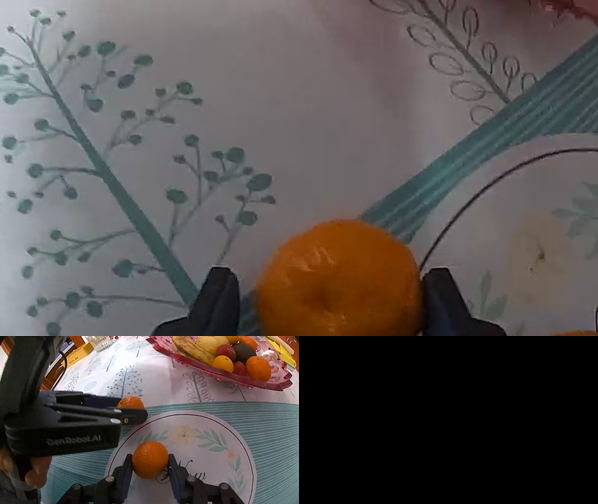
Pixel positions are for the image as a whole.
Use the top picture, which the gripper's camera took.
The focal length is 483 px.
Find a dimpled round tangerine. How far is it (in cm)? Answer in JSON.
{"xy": [339, 301], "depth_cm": 10.2}
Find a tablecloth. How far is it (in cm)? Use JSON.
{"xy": [12, 22], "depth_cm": 14.8}
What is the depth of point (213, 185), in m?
0.140
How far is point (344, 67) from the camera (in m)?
0.162
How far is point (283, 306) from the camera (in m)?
0.105
